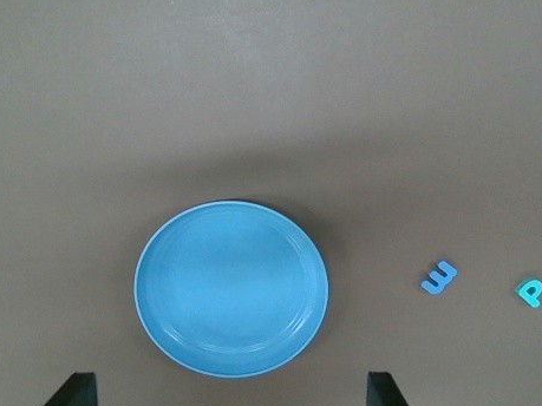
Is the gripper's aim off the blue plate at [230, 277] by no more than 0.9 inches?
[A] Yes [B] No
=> B
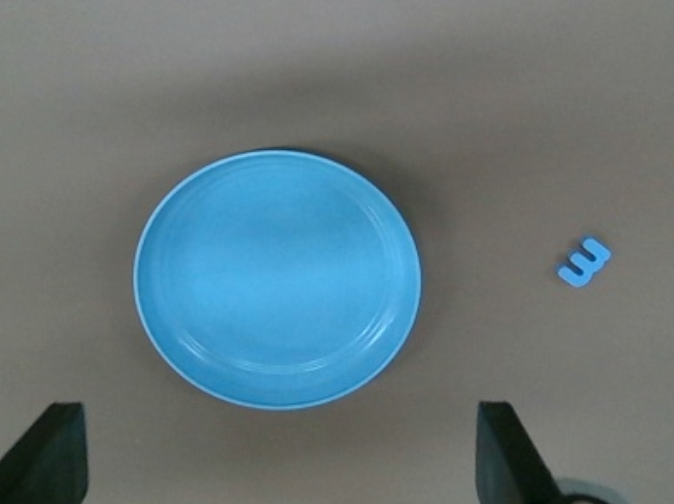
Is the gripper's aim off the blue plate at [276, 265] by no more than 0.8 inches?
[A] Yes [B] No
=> B
